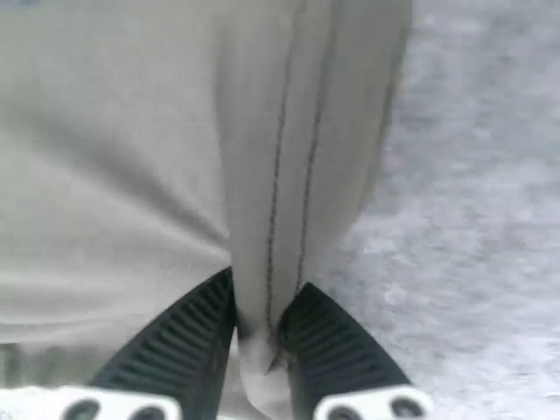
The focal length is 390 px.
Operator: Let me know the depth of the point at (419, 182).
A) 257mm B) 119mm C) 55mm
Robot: B)
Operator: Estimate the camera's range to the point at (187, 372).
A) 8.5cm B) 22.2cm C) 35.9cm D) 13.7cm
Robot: A)
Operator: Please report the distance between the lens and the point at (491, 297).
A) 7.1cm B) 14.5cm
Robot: B)
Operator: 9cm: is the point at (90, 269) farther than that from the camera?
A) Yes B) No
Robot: A)
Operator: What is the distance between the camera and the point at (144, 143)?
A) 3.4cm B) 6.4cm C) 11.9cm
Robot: C)
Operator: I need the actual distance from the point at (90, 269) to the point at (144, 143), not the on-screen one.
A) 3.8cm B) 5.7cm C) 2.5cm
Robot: B)
